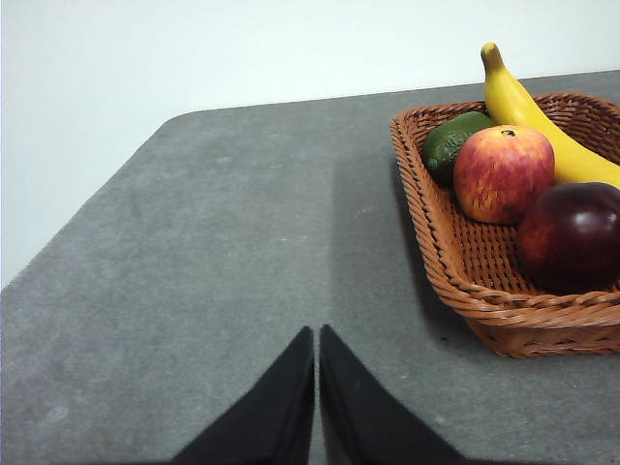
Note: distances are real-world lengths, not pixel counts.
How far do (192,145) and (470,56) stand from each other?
1.430 feet

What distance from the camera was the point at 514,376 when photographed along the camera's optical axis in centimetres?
24.1

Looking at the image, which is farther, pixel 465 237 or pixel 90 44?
pixel 90 44

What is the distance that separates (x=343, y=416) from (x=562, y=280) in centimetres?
22.9

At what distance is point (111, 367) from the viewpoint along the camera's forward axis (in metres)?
0.28

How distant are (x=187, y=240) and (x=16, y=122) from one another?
55.5cm

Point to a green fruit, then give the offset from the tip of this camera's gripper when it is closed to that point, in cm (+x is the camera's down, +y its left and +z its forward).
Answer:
(453, 142), offset (-10.5, -11.3, 24.6)

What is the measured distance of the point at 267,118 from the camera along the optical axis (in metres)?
0.67

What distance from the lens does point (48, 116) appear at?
29.01 inches

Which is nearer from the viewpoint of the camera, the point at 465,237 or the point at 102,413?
the point at 102,413

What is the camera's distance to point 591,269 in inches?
9.82

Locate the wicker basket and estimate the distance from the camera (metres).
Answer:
(455, 266), 0.240 metres

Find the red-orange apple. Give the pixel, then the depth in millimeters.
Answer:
[503,173], 307 millimeters

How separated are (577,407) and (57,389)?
29.1 centimetres

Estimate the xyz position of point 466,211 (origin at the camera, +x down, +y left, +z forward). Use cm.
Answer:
(-1.7, -11.6, 34.3)

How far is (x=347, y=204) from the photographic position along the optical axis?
0.42 meters

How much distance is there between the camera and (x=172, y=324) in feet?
1.00

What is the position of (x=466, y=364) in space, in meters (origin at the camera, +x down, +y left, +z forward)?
(0.075, -0.085, 0.250)

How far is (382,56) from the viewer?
2.207 feet

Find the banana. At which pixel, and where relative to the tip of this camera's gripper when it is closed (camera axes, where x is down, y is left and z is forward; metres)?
(528, 113), offset (-0.130, -0.177, 0.249)

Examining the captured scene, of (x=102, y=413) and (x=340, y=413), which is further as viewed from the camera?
(x=102, y=413)
